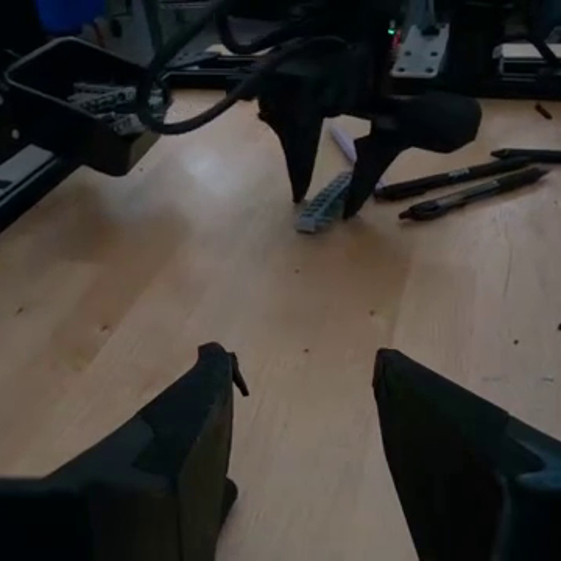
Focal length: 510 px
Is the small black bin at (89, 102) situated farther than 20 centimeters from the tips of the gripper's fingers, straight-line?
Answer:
yep
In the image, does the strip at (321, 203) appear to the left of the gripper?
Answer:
nope
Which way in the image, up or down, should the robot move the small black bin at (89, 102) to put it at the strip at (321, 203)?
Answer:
down
